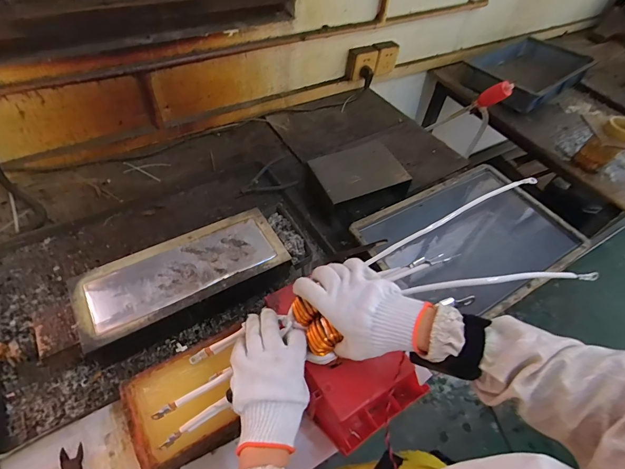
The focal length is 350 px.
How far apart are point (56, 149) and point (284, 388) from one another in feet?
2.749

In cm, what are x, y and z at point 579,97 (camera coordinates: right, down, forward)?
(105.6, -54.2, 136.8)

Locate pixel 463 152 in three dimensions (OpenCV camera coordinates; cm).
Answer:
(60.8, -33.0, 139.6)

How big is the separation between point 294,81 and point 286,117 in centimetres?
10.9

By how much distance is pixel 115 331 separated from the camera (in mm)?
515

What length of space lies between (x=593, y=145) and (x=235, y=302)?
1.092 m

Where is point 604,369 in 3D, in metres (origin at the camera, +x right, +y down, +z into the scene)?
(0.262, 0.121, 0.311)

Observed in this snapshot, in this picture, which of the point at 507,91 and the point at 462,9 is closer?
the point at 507,91

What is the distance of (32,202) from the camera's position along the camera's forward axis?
0.776m

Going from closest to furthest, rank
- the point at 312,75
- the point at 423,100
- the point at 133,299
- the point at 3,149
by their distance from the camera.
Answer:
the point at 133,299 < the point at 3,149 < the point at 312,75 < the point at 423,100

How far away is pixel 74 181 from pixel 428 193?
835mm

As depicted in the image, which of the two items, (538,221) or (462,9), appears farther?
(462,9)

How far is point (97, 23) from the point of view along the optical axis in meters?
0.708

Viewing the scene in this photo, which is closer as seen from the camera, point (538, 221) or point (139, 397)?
point (139, 397)

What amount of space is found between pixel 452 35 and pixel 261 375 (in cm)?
142.7

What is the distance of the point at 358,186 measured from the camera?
0.784m

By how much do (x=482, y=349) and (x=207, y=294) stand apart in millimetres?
401

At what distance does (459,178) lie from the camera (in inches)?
33.22

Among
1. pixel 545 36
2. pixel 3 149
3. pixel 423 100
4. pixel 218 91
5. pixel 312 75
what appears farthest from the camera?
pixel 545 36

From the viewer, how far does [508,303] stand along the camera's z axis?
2.042 ft

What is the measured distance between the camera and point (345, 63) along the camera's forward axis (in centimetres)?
111.6

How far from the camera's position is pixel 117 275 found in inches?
22.64

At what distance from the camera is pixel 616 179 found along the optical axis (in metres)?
1.041
